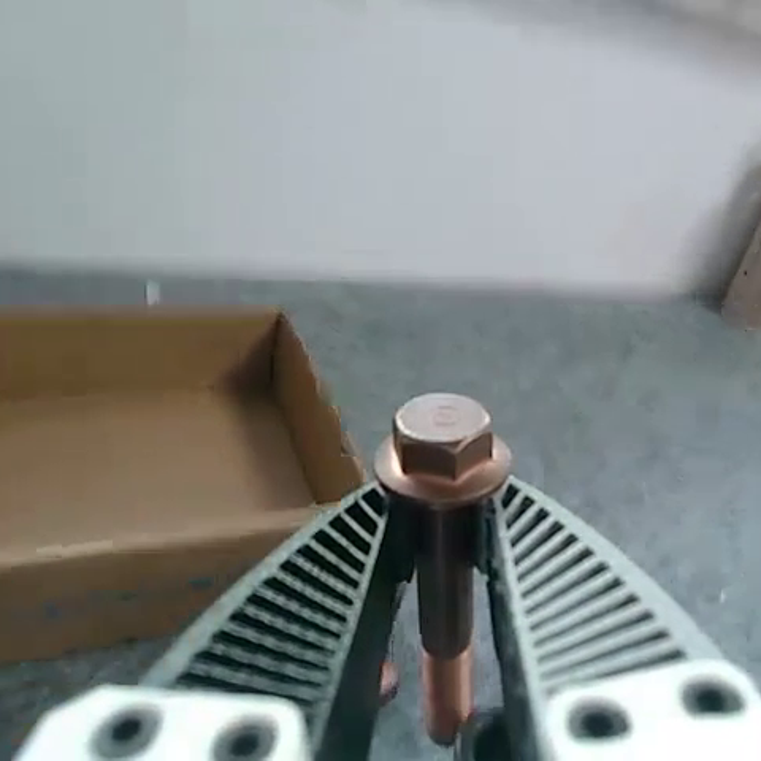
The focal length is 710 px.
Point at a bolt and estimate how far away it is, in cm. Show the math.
Pixel: (441, 428)
Edges: (393, 437), (492, 437)
Span in pixels = 492 - 393 = 99 px
Real span ≈ 1.5 cm
Depth = focal length · real span / span in pixels = 710 · 1.5 / 99 = 10.8 cm
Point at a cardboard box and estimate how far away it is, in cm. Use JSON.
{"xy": [145, 447], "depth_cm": 33.8}
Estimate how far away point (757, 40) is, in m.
0.54
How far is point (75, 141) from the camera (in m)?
0.40
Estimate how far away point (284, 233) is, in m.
0.48
